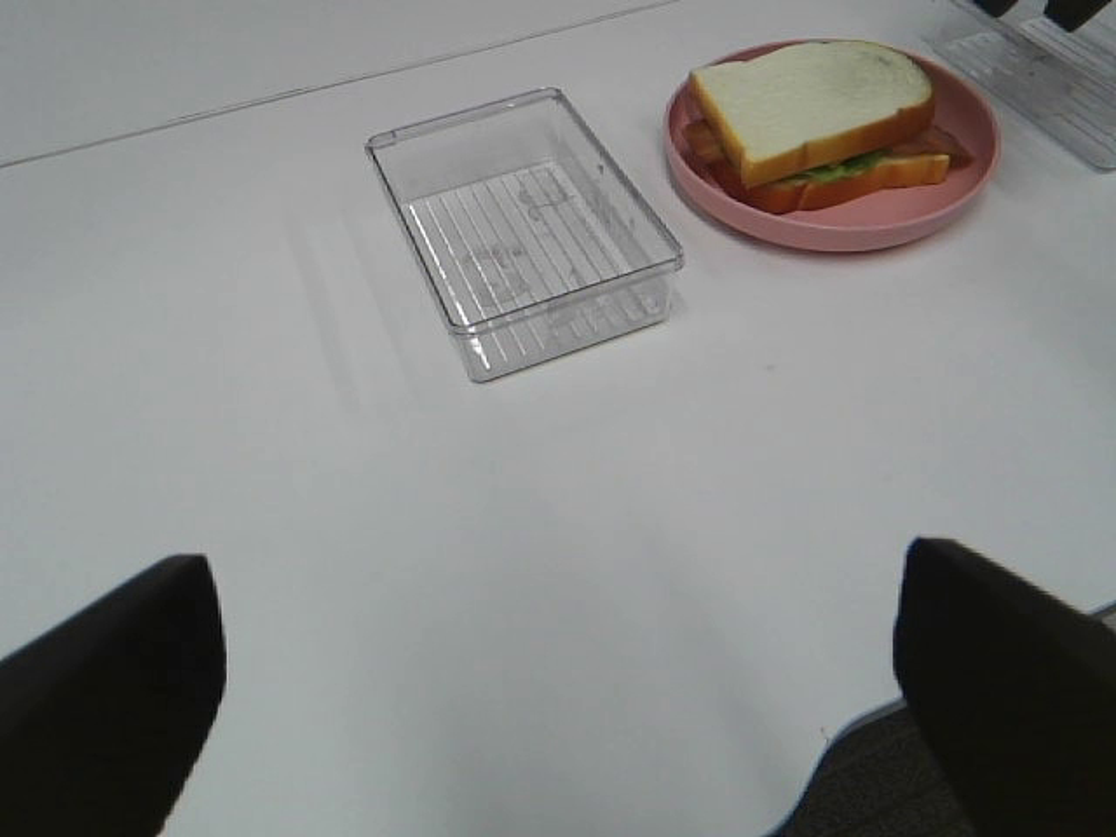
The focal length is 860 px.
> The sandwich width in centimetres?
14.7
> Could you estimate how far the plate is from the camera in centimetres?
53.7
